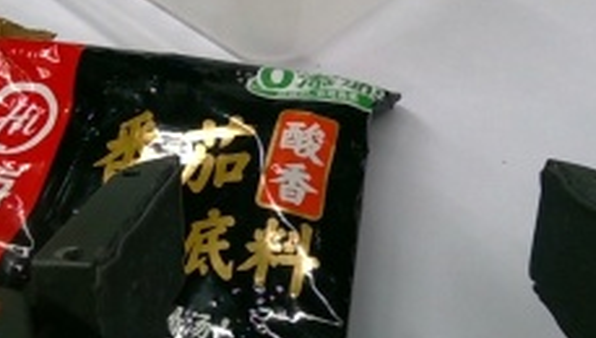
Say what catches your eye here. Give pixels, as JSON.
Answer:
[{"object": "red sauce packet", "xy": [183, 178]}]

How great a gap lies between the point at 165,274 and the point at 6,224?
93 mm

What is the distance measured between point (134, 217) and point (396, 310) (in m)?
0.102

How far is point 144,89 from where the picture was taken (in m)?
0.171

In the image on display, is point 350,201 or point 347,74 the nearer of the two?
point 350,201

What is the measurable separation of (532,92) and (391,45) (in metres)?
0.058

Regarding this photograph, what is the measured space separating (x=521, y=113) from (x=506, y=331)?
0.085m

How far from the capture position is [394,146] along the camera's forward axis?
0.650ft

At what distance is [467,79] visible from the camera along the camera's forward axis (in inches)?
8.55

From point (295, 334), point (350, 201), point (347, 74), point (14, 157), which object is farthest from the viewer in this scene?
point (347, 74)

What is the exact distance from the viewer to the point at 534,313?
157mm

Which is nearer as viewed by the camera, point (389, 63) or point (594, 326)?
point (594, 326)

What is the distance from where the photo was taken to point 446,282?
0.165 metres

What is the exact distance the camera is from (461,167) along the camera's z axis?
19.1 cm

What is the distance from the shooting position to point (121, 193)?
85 millimetres

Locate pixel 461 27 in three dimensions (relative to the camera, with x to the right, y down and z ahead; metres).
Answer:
(0.070, -0.060, 0.238)

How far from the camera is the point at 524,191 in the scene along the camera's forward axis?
0.183 m

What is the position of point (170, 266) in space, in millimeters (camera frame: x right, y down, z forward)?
(-20, 15, 89)
